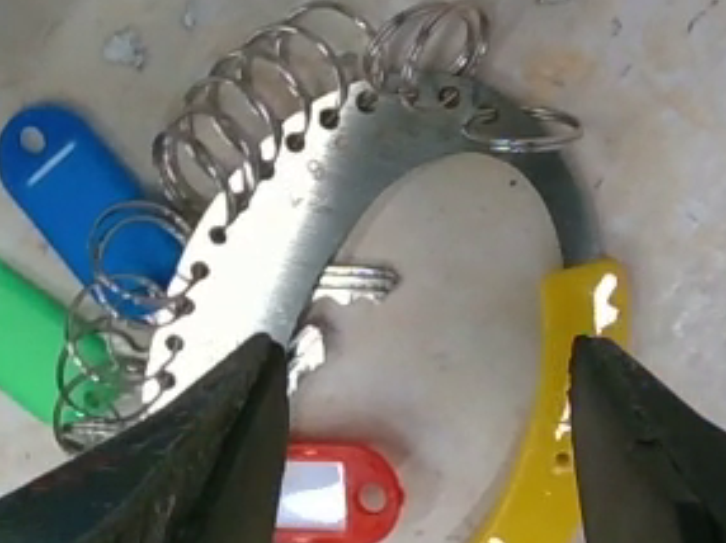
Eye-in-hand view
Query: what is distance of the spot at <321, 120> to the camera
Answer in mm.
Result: Roughly 197 millimetres
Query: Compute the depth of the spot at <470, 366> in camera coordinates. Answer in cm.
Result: Roughly 20.6 centimetres
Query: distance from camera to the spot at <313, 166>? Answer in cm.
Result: Roughly 19.9 centimetres
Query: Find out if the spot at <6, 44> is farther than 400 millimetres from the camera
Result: No
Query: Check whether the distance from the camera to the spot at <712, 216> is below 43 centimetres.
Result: Yes
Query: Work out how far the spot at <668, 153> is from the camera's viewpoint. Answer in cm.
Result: Roughly 18.8 centimetres
